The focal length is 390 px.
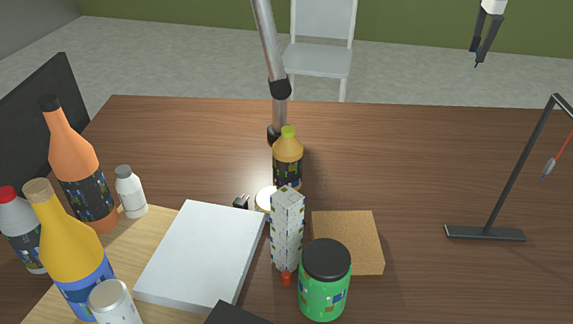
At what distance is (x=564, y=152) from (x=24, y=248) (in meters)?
1.274

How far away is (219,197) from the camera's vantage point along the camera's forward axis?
0.891m

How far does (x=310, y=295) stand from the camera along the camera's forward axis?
0.617 metres

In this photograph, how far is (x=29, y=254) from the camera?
2.267 feet

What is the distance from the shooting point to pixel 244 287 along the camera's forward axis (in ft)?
2.334

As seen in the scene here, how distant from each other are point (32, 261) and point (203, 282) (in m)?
0.319

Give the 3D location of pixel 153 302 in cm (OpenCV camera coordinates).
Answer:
(-23.3, 24.6, 67.8)

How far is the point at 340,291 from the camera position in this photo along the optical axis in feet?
1.992

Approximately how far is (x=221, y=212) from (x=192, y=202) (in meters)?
0.070

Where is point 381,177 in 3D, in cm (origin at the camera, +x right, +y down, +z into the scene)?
(23.4, 3.9, 95.0)

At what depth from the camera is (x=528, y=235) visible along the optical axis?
2.671ft

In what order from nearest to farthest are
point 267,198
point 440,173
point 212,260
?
point 212,260 → point 267,198 → point 440,173

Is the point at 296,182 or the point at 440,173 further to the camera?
the point at 440,173

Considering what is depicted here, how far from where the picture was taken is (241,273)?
2.287 feet

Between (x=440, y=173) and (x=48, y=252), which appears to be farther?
(x=440, y=173)

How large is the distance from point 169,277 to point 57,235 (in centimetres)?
23.0

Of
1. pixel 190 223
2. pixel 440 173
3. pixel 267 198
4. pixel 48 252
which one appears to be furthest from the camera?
pixel 440 173

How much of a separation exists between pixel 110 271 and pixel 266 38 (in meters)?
0.568

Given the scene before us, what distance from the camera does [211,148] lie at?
103.6cm

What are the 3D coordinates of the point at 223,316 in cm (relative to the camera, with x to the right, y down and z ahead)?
(-9.7, 23.6, 58.9)

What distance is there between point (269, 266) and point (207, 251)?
0.403 feet

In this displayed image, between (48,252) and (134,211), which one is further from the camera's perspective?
(134,211)

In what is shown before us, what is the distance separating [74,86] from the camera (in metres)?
1.233
